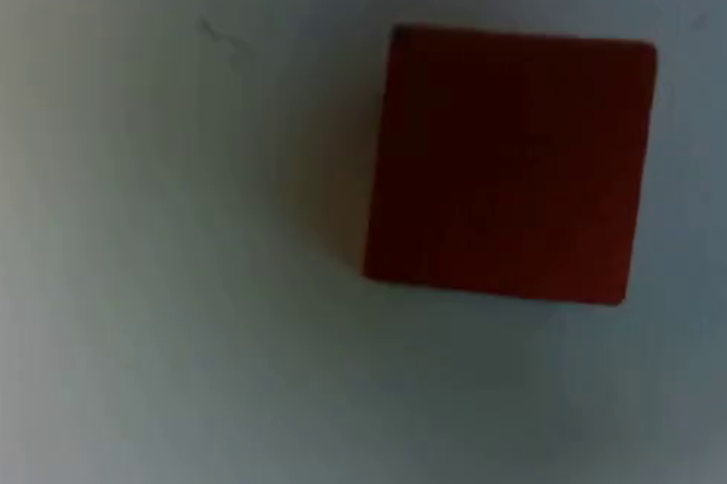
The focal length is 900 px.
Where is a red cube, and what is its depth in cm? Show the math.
Pixel: (514, 147)
Opposite edges: (380, 145), (640, 176)
Apparent size = √((640 − 380)² + (176 − 145)²) = 262 px
Physical size ≈ 4.8 cm
Depth = focal length × physical size ÷ apparent size = 900 × 4.8 ÷ 262 = 16.5 cm
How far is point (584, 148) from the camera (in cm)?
17.0
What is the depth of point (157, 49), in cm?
22.8
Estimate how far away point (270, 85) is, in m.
0.225
